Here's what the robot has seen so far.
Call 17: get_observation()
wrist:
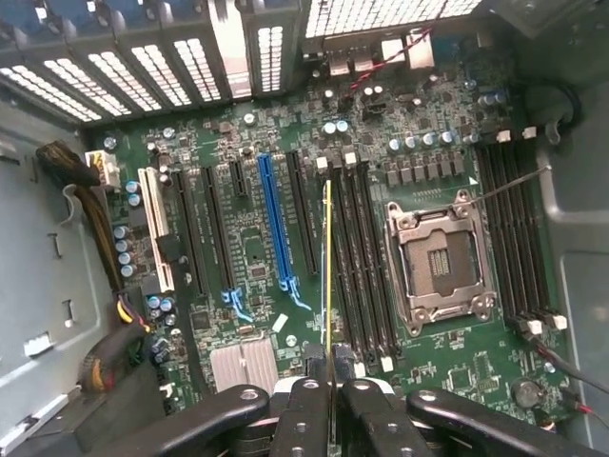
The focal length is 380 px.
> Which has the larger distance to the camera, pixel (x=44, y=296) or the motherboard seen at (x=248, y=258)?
The motherboard seen at (x=248, y=258)
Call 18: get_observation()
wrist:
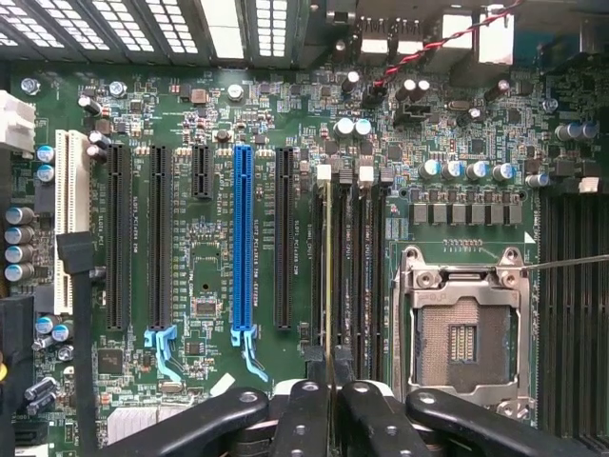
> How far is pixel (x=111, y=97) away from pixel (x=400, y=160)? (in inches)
5.9 in
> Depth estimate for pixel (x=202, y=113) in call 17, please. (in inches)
10.6 in
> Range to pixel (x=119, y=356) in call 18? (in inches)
7.4 in
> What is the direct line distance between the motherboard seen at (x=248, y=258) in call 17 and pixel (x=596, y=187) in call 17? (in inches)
9.5 in
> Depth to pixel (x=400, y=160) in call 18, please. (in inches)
7.8 in
